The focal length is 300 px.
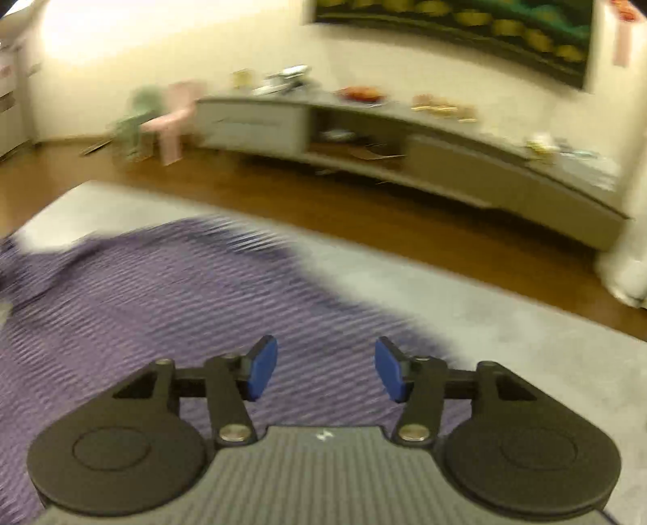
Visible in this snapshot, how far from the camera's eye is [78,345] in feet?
0.79

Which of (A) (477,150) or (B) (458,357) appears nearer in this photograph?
(B) (458,357)

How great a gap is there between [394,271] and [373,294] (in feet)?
0.17

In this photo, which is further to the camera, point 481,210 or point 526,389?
point 481,210

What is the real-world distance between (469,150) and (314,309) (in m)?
1.18

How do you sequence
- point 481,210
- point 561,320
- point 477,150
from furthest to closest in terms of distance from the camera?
1. point 481,210
2. point 477,150
3. point 561,320

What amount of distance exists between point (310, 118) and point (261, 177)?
16.92 inches

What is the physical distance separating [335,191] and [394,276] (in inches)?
46.41

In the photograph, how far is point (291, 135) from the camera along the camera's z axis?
1368 millimetres

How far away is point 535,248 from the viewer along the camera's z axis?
1.26 meters

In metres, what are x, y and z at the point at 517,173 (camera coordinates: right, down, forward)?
(0.831, -0.454, 1.069)

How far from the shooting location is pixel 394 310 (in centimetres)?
32.2

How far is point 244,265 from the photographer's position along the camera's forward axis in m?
0.34

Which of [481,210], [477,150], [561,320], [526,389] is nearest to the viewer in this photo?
[526,389]

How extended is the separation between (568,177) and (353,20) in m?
1.29

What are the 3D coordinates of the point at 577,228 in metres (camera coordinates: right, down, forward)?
(1.212, -0.239, 1.070)

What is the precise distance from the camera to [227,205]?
136.3 cm

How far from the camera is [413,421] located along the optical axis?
0.202 feet

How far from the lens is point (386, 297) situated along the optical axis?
0.34m

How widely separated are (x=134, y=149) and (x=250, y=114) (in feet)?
3.85

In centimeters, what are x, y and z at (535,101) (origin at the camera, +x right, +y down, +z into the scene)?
(107.8, -91.5, 107.9)

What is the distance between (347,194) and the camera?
4.760 feet
